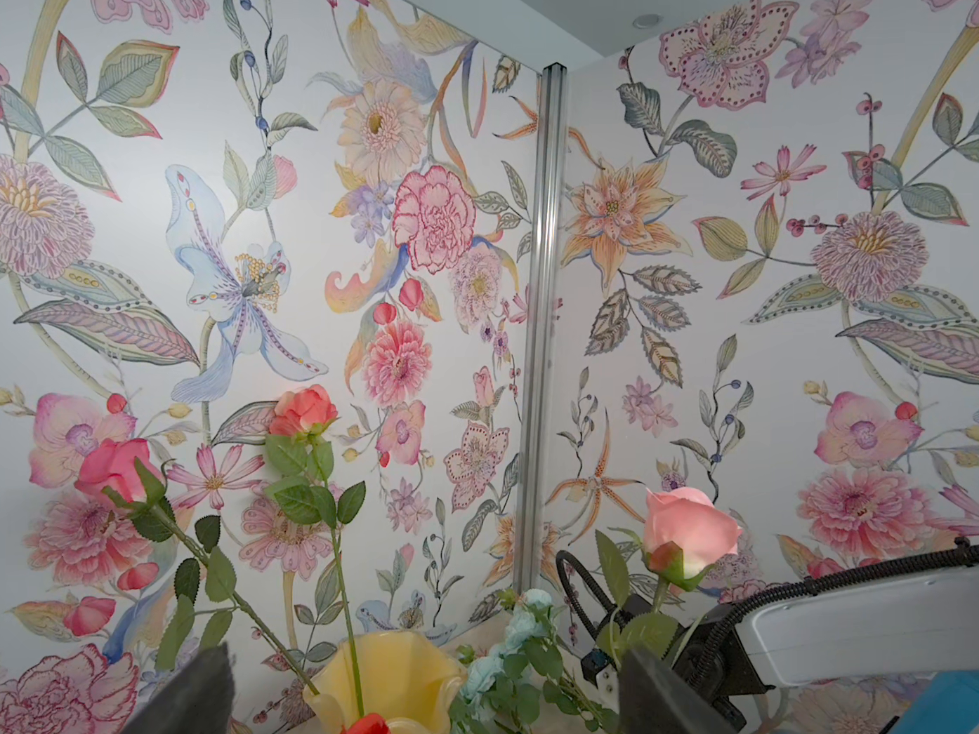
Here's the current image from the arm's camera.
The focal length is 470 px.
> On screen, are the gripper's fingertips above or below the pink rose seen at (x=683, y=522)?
Below.
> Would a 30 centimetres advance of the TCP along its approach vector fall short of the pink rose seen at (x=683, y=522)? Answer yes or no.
No.
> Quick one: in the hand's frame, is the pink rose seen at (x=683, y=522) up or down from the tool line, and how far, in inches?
Down by 4.4 inches.
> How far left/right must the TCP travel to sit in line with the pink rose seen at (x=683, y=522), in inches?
Right by 6.5 inches.
